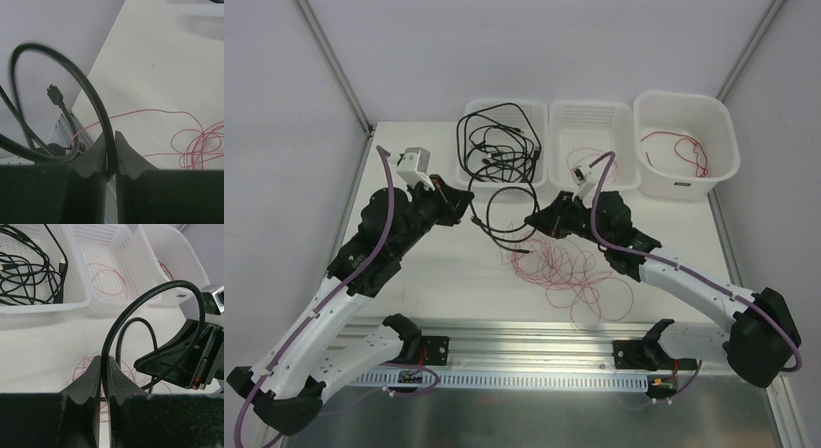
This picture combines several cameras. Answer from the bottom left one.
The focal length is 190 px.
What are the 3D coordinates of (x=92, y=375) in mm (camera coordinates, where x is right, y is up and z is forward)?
(-12, -22, 101)

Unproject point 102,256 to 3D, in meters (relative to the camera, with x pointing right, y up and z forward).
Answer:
(-0.040, 0.310, 0.728)

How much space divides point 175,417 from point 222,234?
0.916 metres

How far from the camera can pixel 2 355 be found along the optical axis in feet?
1.341

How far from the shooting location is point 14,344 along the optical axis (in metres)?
0.432

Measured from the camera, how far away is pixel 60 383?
448mm

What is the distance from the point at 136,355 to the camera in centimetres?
60.2

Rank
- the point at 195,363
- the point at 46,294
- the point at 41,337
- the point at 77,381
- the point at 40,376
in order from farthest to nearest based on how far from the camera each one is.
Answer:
the point at 46,294 > the point at 41,337 > the point at 40,376 > the point at 195,363 > the point at 77,381

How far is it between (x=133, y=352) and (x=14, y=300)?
1.225ft

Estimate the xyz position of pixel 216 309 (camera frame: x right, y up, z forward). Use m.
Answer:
(0.149, 0.038, 0.273)

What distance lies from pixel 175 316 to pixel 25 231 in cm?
63.2

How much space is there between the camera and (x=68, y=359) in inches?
19.06

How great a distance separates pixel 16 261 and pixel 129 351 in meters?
0.419

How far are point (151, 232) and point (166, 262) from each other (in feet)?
0.569

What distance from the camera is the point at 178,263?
867 millimetres

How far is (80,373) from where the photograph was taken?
19.07 inches

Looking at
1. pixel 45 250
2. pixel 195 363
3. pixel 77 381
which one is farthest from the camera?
pixel 45 250

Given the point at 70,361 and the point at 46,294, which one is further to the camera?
the point at 46,294

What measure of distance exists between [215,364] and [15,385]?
1.273 ft

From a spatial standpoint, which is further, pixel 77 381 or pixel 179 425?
pixel 77 381

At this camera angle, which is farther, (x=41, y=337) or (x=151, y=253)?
(x=151, y=253)

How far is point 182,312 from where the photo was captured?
899 mm

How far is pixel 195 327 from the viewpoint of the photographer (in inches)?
11.18
